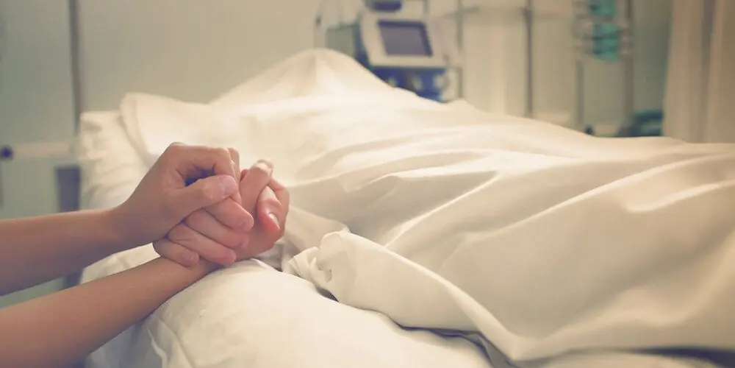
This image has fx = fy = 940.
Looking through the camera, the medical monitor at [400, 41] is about 2.93 meters away.
